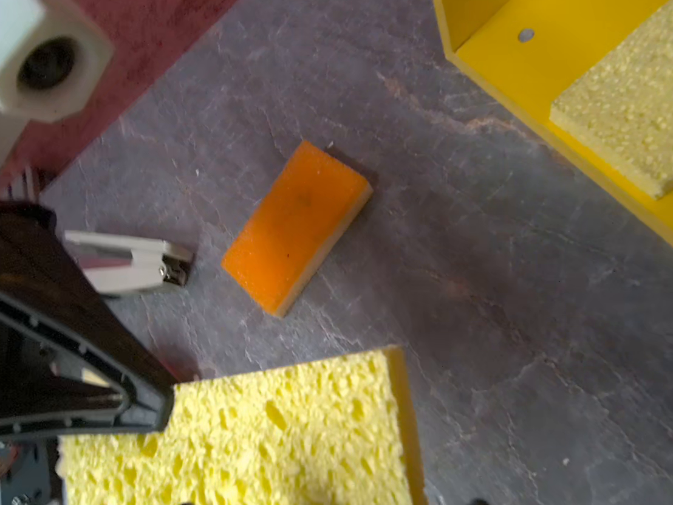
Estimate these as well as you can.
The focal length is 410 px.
What's the real length of the orange sponge, longest dimension? Give it in cm.
Answer: 11.4
I want to know how far the orange sponge is from the camera. Give it in cm.
Answer: 30.5
